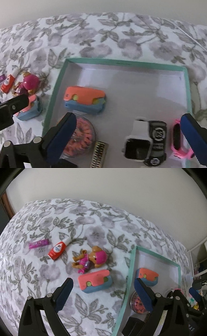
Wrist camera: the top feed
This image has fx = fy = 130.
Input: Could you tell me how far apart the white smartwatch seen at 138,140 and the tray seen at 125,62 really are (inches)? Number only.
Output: 5.4
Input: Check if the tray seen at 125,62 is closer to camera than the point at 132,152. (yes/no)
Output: No.
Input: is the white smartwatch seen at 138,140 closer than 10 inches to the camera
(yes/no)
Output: Yes.
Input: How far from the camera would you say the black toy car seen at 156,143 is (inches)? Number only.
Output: 5.8
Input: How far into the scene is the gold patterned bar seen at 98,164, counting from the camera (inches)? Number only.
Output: 6.2
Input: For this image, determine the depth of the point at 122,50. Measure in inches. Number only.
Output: 10.4
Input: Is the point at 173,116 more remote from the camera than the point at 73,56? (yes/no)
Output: No.
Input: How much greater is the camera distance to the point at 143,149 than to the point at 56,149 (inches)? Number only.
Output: 2.3
